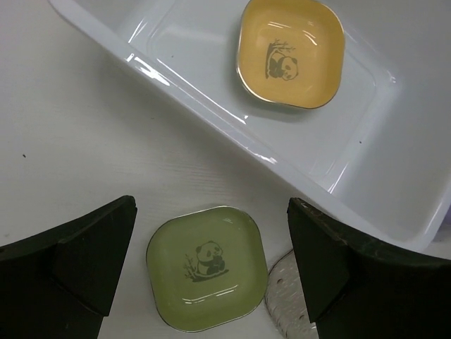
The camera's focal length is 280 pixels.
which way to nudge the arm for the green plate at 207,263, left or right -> Left.
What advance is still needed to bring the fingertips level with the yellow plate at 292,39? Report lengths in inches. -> 12.0 in.
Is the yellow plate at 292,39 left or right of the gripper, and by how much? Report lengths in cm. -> 10.3 cm to the right.
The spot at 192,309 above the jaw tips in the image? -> No.
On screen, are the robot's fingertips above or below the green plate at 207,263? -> Above.
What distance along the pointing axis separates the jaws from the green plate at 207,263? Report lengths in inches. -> 2.3 in.
